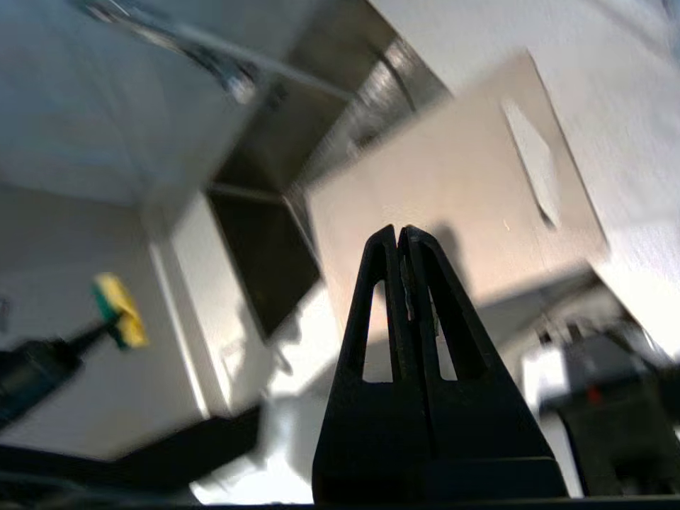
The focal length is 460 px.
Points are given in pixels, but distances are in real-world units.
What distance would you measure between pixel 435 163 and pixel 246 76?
17.50 inches

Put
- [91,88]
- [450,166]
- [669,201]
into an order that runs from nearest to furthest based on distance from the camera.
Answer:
1. [669,201]
2. [450,166]
3. [91,88]

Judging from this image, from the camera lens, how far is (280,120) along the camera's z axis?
959mm

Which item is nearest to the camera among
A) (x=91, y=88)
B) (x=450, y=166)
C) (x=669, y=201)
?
(x=669, y=201)

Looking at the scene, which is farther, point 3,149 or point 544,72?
point 3,149

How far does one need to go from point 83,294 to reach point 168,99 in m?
0.408

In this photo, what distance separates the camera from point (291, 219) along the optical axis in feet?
3.718

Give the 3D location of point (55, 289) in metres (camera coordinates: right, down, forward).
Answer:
(-0.526, 0.064, 0.864)

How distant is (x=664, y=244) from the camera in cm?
41.1

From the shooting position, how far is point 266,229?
3.462ft

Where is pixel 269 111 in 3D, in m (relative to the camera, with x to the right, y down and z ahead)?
(-0.141, -0.290, 0.929)

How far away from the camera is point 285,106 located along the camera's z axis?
934 millimetres

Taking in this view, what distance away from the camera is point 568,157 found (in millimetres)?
481

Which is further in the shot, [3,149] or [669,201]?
[3,149]

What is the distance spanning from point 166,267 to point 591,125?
2.991ft

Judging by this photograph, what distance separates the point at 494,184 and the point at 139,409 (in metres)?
0.717

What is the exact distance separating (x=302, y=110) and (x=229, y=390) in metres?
0.588

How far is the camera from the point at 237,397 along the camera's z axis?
887mm

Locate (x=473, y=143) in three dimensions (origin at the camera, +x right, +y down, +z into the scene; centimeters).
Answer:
(16.7, -13.9, 56.2)

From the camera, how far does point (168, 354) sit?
94.6 cm

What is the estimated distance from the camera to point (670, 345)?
0.396 m

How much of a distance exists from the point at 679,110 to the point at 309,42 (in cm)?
64.2

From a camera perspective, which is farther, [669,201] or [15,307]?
[15,307]
